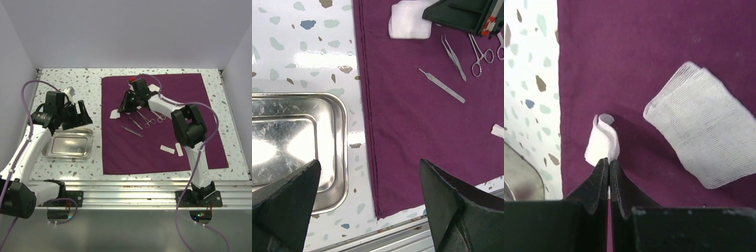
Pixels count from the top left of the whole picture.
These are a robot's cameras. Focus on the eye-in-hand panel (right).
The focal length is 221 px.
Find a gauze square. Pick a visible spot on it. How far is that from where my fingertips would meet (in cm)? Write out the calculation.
Where the fingertips would meet: at (609, 164), depth ≈ 14.9 cm
Gauze square: at (711, 139), depth ≈ 13.0 cm
Ahead = object depth − fingertip depth = 13.0 − 14.9 = -1.9 cm
Right of the fingertips ≈ 6.0 cm
Down from the fingertips ≈ -1.7 cm
Distance = √(ahead² + right² + down²) = √((-1.9)² + 6.0² + (-1.7)²) = 6.5 cm
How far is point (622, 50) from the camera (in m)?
0.152
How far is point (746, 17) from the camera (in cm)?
10.3
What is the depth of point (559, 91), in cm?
20.9
